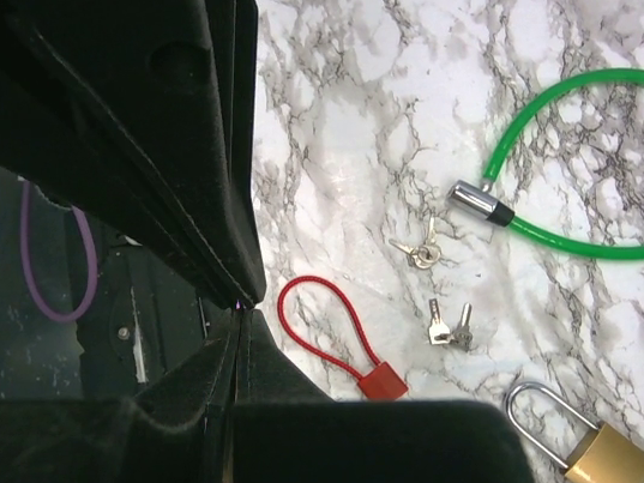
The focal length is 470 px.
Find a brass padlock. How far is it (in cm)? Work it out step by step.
Pixel: (605, 464)
Edges: (555, 463), (590, 420)
Size in the image = √((590 - 555)² + (463 - 420)²) = 55 px
Actual size ≈ 4.6 cm
Depth = focal length · actual size / size in the image = 470 · 4.6 / 55 = 39.3 cm
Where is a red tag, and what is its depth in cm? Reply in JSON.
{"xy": [381, 385], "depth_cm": 40.1}
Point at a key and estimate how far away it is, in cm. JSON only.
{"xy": [440, 332], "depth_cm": 42.0}
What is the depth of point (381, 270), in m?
0.440
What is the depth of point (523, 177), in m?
0.443
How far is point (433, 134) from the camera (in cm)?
46.1
